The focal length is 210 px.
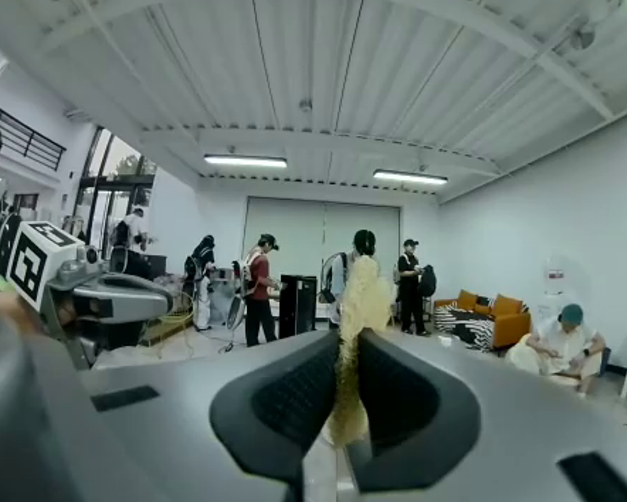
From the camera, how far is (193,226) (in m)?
4.647

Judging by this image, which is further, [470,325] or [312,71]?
[470,325]

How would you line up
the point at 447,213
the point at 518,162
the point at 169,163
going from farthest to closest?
the point at 447,213
the point at 169,163
the point at 518,162

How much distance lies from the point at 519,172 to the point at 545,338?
8.218 feet

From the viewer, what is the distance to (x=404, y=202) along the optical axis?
14.714ft

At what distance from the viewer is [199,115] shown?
2.257 meters

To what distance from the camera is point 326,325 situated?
4327 millimetres

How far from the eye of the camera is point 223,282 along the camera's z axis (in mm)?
4072

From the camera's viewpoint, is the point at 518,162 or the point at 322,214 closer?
the point at 518,162

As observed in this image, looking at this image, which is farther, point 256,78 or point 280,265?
point 280,265

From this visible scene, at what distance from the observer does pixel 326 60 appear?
4.534 feet

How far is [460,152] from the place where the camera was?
2443mm

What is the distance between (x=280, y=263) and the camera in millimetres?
4729

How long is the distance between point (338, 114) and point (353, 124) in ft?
0.866

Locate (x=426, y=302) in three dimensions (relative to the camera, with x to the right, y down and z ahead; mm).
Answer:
(2401, 1187, 4211)

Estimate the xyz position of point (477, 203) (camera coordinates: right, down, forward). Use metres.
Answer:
(3.063, -0.854, 3.221)

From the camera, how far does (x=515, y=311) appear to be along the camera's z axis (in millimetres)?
2189

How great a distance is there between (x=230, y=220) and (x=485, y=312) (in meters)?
5.271

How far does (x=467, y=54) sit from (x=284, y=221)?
4283 millimetres

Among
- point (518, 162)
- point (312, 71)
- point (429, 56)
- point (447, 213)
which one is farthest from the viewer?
point (447, 213)

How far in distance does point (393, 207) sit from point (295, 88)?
3615 mm

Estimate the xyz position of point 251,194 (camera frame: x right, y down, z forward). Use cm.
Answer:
(-138.1, -120.5, 464.5)

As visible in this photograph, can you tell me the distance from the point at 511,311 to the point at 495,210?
5.598ft
